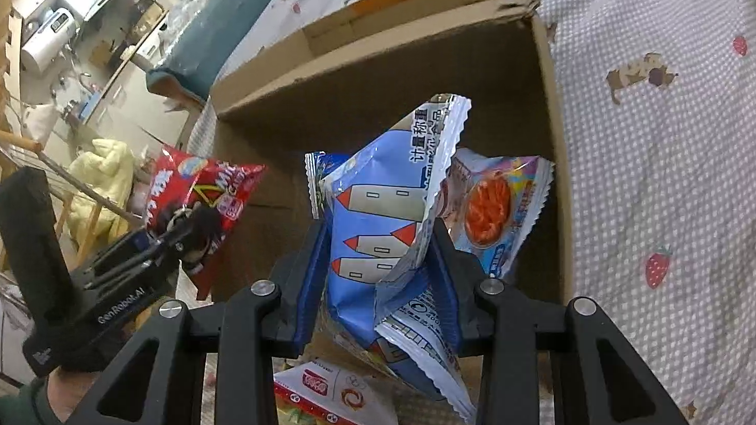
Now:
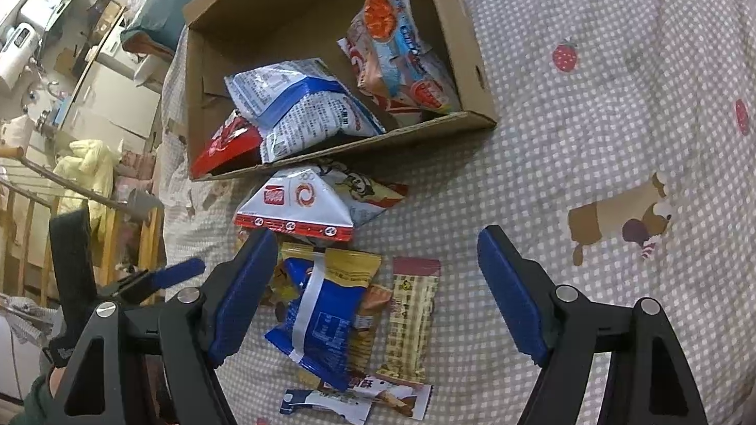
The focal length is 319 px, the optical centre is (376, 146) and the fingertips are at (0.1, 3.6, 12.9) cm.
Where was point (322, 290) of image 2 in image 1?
out of view
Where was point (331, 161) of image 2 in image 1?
[389, 372]
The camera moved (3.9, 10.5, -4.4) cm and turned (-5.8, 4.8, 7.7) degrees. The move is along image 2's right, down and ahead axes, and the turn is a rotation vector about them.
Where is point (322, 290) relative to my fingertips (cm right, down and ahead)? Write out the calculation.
In image 1: out of view, so can't triangulate
Depth: about 19.2 cm
Right of the camera: about -3.6 cm
Down from the camera: about 9.4 cm
From the fingertips = (right, down, depth) - fingertips = (-3.6, 9.4, 19.2) - (0.1, 3.6, 12.9) = (-3.7, 5.8, 6.3) cm
Between the fingers? no
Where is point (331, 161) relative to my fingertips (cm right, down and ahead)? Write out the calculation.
In image 1: (389, 372)
Lens distortion: too large to triangulate
Depth: about 22.7 cm
Right of the camera = (x - centre x) * depth / focal length = (331 - 376) * 22.7 / 319 = -3.2 cm
Down from the camera = (y - centre y) * depth / focal length = (161 - 146) * 22.7 / 319 = 1.1 cm
From the fingertips = (right, down, depth) - fingertips = (-3.2, 1.1, 22.7) - (0.1, 3.6, 12.9) = (-3.3, -2.5, 9.8) cm
Between the fingers? no
